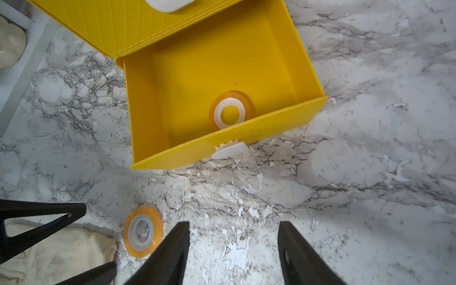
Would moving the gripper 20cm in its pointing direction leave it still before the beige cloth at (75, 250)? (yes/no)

no

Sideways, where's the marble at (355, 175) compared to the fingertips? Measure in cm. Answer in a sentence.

To be in line with the marble at (355, 175), the fingertips should slide 12.6cm right.

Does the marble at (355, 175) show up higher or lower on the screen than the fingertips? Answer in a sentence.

The marble at (355, 175) is higher in the camera image.

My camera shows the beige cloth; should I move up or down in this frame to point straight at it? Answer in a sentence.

As shown by the wrist cam, the gripper reaches the beige cloth in aim by moving down.

